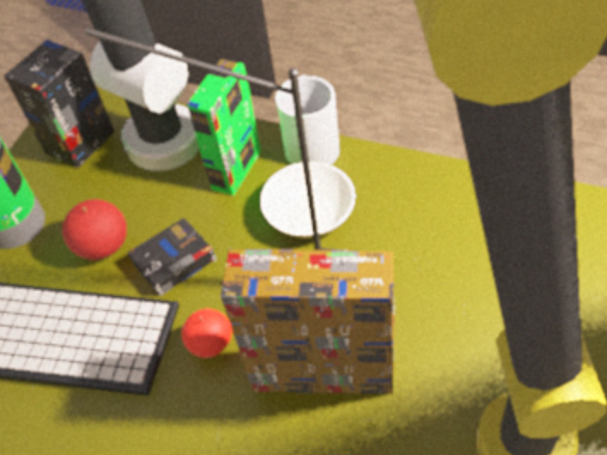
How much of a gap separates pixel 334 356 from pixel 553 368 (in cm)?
28.7

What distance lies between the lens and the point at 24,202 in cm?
110.6

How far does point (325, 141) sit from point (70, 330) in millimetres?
428

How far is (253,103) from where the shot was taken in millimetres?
2544

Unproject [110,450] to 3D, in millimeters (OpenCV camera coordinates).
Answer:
(-223, 261, 939)

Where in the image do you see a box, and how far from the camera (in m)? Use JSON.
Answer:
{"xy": [171, 255], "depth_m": 1.069}

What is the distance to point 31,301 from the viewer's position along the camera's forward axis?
1.061 m

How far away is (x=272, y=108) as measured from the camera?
2523 millimetres

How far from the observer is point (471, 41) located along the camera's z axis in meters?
0.346

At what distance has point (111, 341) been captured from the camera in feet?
3.323

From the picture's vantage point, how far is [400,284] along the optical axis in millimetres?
1036

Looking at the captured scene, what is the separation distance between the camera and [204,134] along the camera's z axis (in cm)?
106.7

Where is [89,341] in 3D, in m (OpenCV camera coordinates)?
(-0.265, 0.143, 1.013)
